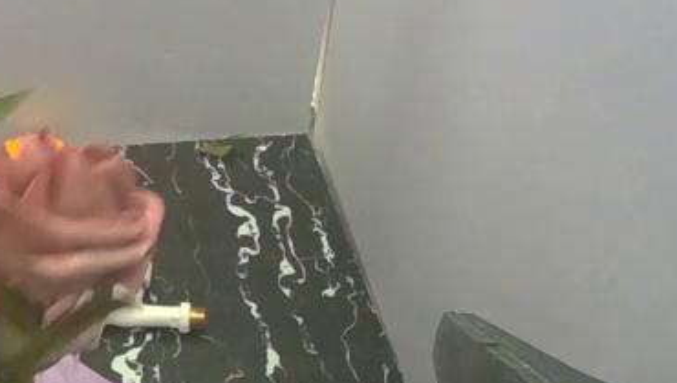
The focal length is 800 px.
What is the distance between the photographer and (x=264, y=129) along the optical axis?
913 millimetres

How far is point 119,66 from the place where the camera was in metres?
0.801

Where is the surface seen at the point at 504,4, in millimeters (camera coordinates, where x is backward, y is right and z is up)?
(-486, 94, 108)

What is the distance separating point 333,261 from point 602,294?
0.405m

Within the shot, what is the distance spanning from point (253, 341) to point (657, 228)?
16.32 inches

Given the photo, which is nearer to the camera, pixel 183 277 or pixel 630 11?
pixel 630 11

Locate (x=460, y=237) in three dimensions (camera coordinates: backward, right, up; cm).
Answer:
(-56.6, 8.1, -3.2)

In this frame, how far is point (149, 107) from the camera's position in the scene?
844 mm

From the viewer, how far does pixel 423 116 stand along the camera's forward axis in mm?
613

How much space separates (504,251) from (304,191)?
37.9cm

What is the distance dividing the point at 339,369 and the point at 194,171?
0.921 ft

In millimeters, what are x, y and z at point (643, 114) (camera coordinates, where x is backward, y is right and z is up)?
(-375, 133, 34)

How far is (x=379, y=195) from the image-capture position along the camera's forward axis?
28.48 inches

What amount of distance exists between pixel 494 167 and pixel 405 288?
19.8 cm

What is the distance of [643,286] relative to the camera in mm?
381

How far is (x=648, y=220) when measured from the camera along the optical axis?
14.77 inches

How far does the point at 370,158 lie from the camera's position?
29.41 inches

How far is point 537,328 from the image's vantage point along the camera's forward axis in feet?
1.562

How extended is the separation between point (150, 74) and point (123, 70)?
0.030m
